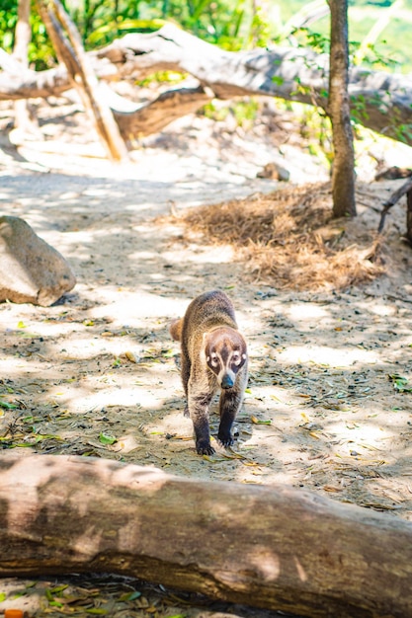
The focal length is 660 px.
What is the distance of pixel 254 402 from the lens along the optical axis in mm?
4461

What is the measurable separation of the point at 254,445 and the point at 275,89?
712 cm

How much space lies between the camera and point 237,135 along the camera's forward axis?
14.9 m

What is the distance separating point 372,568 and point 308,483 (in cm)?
114

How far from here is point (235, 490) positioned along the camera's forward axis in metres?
2.53

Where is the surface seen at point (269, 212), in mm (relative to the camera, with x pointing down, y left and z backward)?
(-1180, -774, -8070)

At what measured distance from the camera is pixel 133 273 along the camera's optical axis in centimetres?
711

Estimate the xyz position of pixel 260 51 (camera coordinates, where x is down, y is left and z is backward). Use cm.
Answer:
(-399, -84, -1022)

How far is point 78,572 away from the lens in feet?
8.07

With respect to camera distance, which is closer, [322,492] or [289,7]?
[322,492]

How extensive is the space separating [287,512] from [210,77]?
30.5 feet

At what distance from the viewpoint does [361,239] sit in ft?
23.9

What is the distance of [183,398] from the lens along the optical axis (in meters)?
4.43

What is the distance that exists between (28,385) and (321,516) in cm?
260

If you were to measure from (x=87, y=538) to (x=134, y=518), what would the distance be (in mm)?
185

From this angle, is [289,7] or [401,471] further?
[289,7]

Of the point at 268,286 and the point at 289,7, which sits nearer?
the point at 268,286

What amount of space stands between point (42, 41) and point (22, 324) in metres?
10.8

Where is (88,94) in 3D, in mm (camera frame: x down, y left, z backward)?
(-3753, 2053, -11508)

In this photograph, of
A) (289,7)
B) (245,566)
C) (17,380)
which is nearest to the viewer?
(245,566)

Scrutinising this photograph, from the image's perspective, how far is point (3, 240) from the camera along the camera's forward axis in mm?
6102

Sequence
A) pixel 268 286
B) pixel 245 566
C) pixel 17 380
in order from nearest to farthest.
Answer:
pixel 245 566
pixel 17 380
pixel 268 286

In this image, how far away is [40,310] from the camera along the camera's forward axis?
5984 mm
